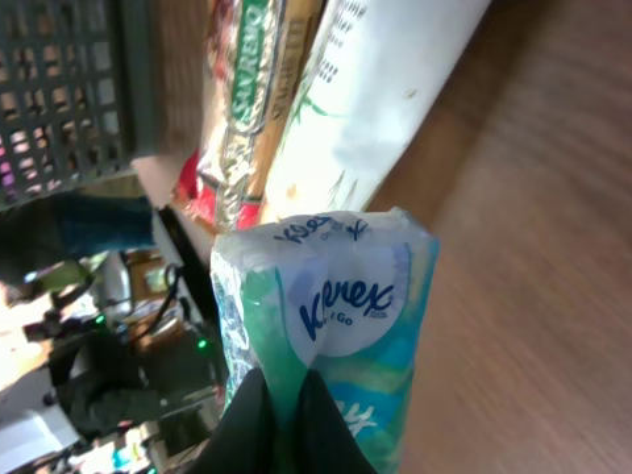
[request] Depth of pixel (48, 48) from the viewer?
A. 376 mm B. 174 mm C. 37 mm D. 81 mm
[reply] A
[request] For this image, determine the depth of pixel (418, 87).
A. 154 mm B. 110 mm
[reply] A
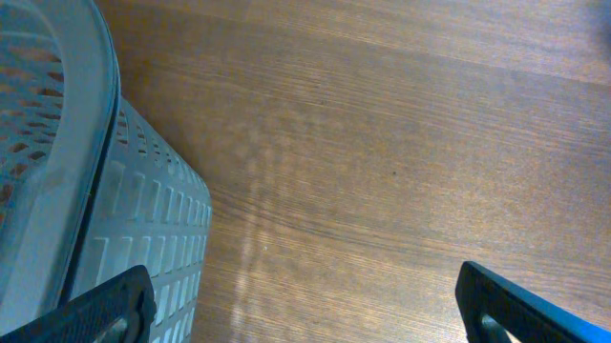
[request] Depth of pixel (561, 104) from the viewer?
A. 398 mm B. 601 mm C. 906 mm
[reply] A
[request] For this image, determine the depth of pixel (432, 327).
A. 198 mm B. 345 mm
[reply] B
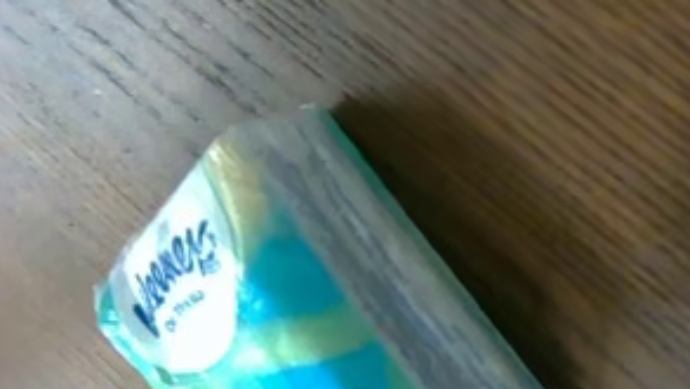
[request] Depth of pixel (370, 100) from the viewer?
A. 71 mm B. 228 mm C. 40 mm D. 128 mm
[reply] D
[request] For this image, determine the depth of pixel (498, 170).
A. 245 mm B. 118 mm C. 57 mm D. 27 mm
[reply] B
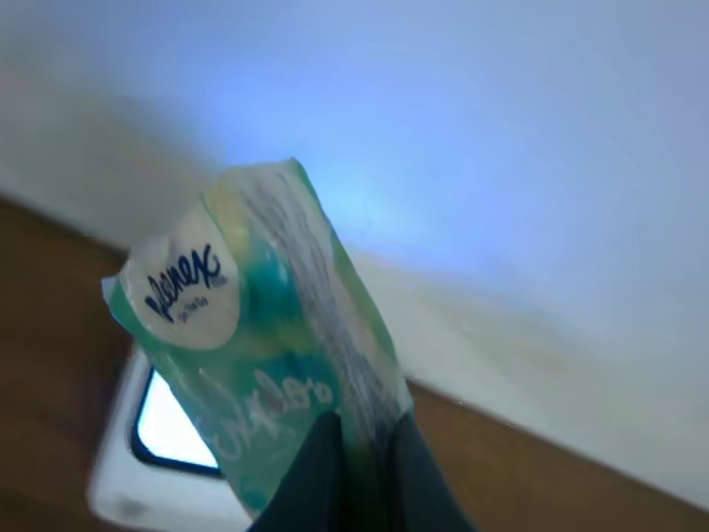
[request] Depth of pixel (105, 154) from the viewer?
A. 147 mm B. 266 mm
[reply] B
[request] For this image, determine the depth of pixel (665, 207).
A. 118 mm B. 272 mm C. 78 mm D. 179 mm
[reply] D
